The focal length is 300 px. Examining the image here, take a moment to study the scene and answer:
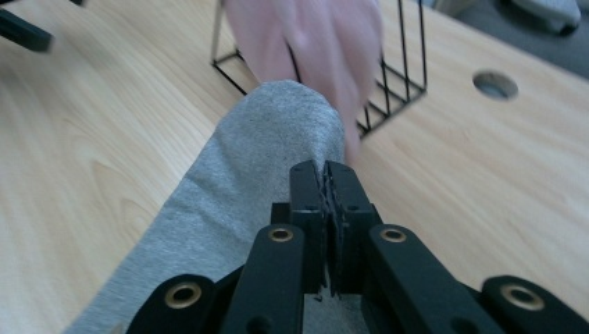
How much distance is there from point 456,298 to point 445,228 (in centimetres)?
22.0

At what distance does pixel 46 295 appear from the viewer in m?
0.21

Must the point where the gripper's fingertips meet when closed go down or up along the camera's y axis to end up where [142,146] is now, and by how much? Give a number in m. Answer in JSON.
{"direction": "up", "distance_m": 0.026}

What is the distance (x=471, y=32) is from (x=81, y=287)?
0.51 meters

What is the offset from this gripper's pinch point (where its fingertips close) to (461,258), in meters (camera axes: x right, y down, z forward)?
(0.122, 0.064, 0.121)

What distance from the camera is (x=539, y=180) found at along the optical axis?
0.902ft

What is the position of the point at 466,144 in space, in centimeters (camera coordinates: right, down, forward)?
(17.0, -2.2, 29.7)

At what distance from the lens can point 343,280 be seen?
0.08 m

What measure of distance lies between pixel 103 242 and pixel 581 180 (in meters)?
0.42

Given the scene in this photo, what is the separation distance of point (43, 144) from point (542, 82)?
0.54 meters

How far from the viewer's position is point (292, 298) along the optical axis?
0.05 metres

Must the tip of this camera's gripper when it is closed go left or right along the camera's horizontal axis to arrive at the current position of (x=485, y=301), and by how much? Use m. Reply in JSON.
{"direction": "right", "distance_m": 0.026}

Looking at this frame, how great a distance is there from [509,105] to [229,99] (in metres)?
0.30

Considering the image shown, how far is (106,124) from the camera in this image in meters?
0.30

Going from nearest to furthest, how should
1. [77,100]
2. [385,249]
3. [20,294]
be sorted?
[385,249] < [20,294] < [77,100]

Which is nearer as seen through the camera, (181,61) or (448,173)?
(448,173)

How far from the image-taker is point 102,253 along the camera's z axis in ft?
0.76

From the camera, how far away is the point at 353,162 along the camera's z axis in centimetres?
27.7

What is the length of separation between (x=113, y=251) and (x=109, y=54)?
0.853 ft

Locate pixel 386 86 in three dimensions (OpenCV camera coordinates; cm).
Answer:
(10.2, -8.7, 32.9)

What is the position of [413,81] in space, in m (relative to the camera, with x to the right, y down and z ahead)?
(0.136, -0.097, 0.344)

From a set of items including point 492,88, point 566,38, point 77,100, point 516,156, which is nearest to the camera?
point 516,156

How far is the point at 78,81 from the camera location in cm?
34.2

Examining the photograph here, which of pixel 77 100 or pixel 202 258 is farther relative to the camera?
pixel 77 100

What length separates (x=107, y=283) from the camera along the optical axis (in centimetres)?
21.1

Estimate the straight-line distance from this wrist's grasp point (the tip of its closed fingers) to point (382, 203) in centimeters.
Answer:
16.2
